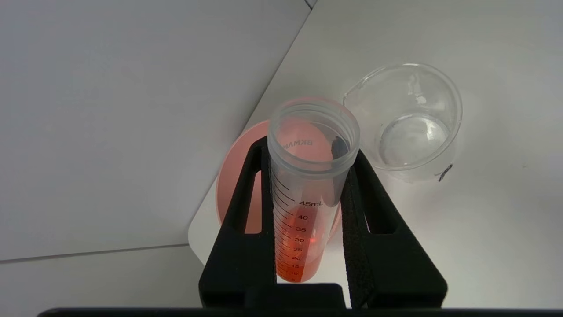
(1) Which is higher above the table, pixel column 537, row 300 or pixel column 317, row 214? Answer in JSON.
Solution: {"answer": "pixel column 317, row 214"}
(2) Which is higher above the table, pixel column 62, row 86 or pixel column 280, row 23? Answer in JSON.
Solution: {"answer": "pixel column 62, row 86"}
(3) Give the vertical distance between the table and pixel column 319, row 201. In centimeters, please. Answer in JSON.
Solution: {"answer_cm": 21.5}
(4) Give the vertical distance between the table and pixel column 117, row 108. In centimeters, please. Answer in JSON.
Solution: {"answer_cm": 17.8}
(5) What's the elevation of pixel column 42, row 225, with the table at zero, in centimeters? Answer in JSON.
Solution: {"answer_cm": 19.5}
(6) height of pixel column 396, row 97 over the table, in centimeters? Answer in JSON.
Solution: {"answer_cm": 0.0}
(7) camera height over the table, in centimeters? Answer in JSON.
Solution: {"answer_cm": 31.7}
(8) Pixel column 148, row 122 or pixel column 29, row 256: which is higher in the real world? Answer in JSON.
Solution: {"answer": "pixel column 29, row 256"}
